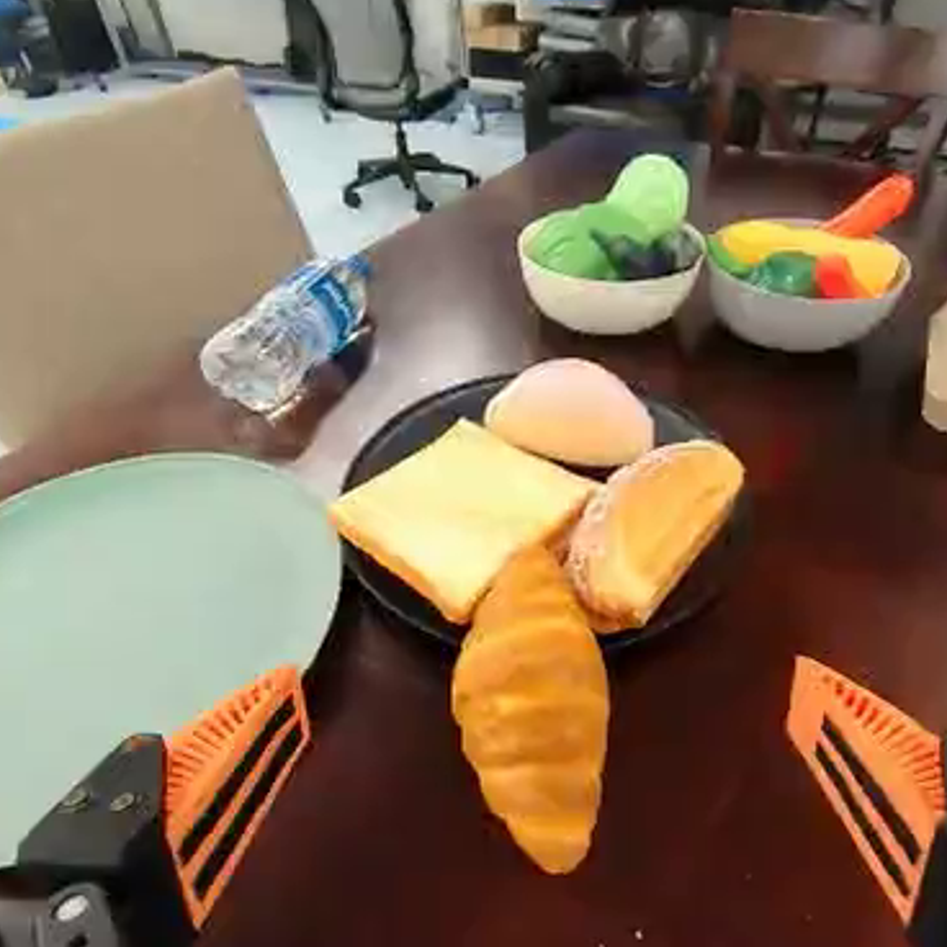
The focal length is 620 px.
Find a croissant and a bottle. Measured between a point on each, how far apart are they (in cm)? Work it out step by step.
Croissant: at (536, 739), depth ≈ 24.4 cm
Bottle: at (284, 338), depth ≈ 46.9 cm
Offset across the image ≈ 30.0 cm
Depth offset = 46.9 − 24.4 = 22.5 cm
Straight-line distance = √(offset across the image² + depth offset²) = √(30.0² + 22.5²) = 37.5 cm
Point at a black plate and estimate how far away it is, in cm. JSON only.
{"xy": [696, 590], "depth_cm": 33.9}
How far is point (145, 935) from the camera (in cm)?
11.2
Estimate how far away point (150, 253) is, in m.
0.771
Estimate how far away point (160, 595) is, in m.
0.347
